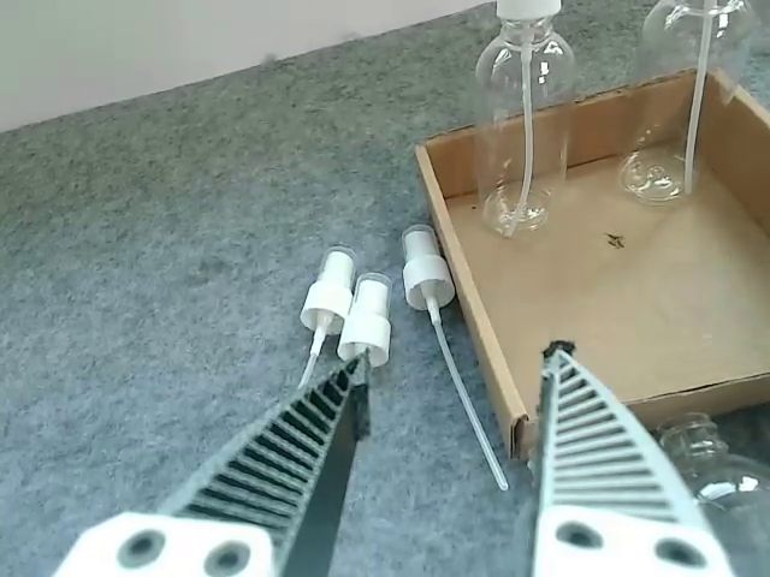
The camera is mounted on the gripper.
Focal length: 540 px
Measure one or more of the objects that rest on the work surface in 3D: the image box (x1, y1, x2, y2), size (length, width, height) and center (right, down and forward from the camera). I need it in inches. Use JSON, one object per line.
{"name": "white spray pump", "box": [337, 272, 391, 368], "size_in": [1.7, 0.9, 0.8], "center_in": [-0.2, 0.6, 9.9]}

